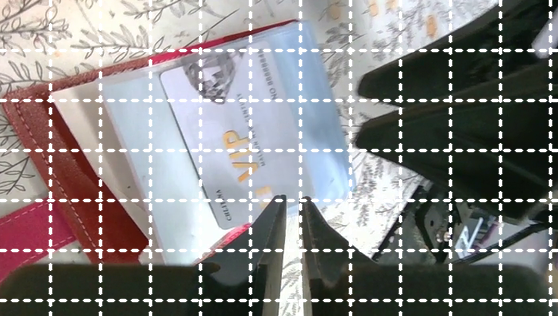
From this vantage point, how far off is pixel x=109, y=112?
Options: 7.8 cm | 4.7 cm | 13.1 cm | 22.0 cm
13.1 cm
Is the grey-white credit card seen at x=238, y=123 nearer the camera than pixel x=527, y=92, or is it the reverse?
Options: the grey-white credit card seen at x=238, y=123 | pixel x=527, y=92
pixel x=527, y=92
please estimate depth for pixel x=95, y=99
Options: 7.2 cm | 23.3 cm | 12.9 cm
12.9 cm
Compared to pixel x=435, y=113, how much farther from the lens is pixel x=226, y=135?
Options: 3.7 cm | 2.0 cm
3.7 cm
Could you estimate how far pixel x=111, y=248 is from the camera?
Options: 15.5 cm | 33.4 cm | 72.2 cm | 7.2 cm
15.5 cm
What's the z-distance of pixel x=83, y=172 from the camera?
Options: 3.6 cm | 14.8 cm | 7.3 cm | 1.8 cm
14.8 cm
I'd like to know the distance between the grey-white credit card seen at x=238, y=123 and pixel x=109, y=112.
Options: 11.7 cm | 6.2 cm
6.2 cm
